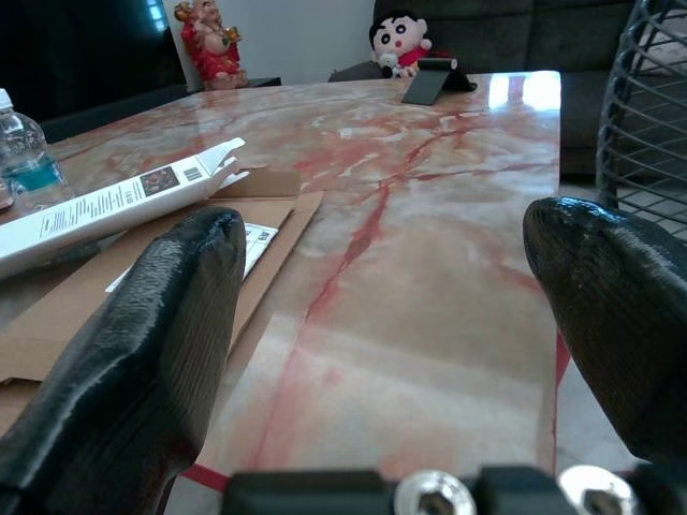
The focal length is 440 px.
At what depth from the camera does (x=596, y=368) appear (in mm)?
78

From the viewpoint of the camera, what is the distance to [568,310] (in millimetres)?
85

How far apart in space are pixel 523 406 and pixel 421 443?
0.160ft

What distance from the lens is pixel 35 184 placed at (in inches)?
16.50

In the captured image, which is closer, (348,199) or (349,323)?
(349,323)

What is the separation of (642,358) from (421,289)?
20.8 centimetres

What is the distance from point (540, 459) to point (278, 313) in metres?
0.16

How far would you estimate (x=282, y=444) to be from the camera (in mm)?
192

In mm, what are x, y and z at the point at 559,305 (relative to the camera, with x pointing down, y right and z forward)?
(11, 44, 89)

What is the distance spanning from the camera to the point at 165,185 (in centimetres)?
34.3

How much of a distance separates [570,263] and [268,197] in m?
0.35

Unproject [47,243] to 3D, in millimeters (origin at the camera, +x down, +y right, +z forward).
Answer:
(-7, -211, 314)

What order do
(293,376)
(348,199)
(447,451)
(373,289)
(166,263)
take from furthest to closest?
(348,199) > (373,289) > (293,376) > (447,451) > (166,263)

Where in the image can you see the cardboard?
[94, 305]

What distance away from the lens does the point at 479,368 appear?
213mm

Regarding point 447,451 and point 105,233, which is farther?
point 105,233

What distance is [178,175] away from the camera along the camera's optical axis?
1.160 feet

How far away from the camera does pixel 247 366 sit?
0.23m
